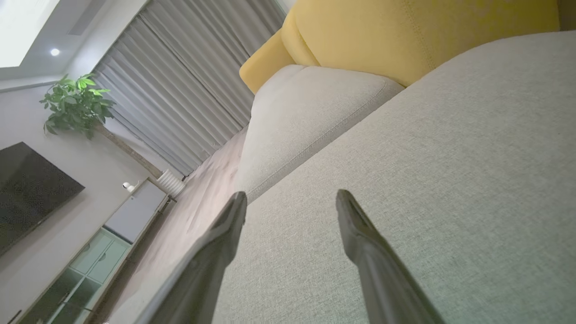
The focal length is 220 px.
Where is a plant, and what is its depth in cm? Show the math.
Position in the image: (76, 104)
Edges: (50, 132), (97, 88)
Size in pixels = √((97 - 50)² + (132 - 88)²) = 64 px
Real size ≈ 74.6 cm
Depth = focal length × real size / size in pixels = 220 × 74.6 / 64 = 256.4 cm
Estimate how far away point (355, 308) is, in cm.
16.8
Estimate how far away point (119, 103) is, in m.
3.40
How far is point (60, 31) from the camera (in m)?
2.53
